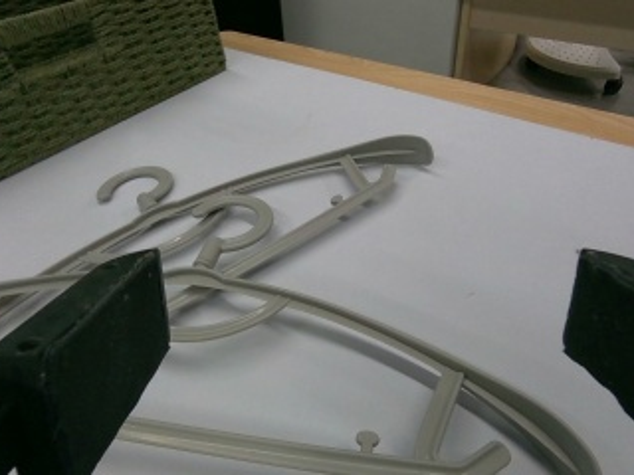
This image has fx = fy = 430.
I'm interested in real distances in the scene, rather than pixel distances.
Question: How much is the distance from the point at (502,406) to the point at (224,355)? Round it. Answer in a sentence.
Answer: The 3D distance between the point at (502,406) and the point at (224,355) comes to 15 centimeters.

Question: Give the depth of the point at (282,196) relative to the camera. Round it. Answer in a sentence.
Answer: The point at (282,196) appears at a camera distance of 35 centimeters.

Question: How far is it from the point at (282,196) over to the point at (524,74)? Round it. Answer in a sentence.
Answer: As the crow flies, the point at (282,196) to the point at (524,74) is 181 centimeters.

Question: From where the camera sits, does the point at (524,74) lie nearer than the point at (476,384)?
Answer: No.

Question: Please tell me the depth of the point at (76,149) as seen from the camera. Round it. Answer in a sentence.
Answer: Measured from the camera, the point at (76,149) is 44 centimeters away.

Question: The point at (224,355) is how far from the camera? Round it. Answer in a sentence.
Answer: The distance from the camera to the point at (224,355) comes out to 25 centimeters.

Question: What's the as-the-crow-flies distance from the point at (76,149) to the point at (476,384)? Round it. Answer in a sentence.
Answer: The distance of the point at (76,149) from the point at (476,384) is about 43 centimeters.

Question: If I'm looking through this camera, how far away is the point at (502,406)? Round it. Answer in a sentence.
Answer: The photo places the point at (502,406) at a depth of 20 centimeters.

